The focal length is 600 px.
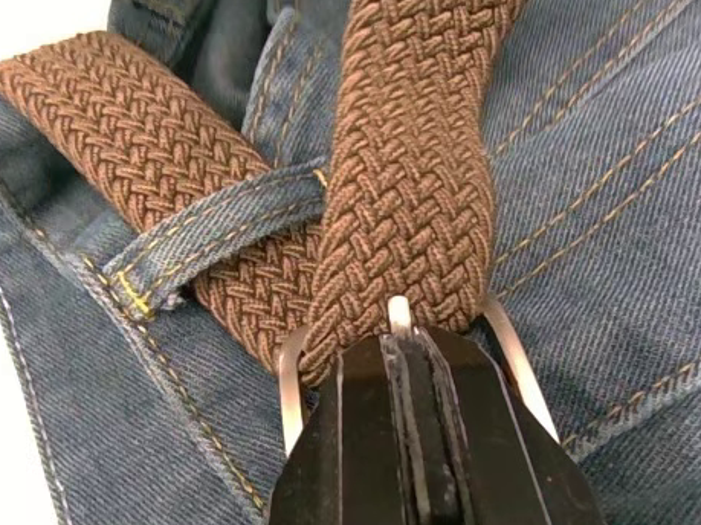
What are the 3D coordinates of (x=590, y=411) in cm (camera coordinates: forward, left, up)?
(9.7, -4.0, -2.5)

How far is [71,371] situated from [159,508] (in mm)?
45

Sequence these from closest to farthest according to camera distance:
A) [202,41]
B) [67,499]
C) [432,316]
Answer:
[432,316] < [67,499] < [202,41]

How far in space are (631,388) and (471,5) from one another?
0.249 feet

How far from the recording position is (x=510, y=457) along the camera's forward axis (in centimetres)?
6.1

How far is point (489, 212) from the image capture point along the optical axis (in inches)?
4.05

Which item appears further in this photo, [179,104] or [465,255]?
[179,104]

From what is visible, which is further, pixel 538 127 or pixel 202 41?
pixel 202 41

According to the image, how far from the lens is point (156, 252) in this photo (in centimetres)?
11.7

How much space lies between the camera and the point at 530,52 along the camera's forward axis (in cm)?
15.2

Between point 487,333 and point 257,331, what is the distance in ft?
0.14

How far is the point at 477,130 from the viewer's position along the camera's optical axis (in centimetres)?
11.2

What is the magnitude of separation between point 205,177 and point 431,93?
1.96 inches

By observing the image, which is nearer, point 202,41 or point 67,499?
point 67,499

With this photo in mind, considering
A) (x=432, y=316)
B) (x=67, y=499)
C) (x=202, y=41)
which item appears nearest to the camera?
(x=432, y=316)

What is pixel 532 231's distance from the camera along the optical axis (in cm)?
11.9

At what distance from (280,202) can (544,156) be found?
0.06m

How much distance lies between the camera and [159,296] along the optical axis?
11.5cm

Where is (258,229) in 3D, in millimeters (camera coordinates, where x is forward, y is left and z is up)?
(118, 18, 6)

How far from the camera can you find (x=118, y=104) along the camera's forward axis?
0.446 ft

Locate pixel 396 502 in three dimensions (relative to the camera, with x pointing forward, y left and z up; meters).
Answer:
(0.056, -0.004, -0.023)

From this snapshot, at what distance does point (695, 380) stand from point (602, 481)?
22 millimetres

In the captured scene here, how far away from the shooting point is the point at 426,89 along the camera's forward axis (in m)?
0.11
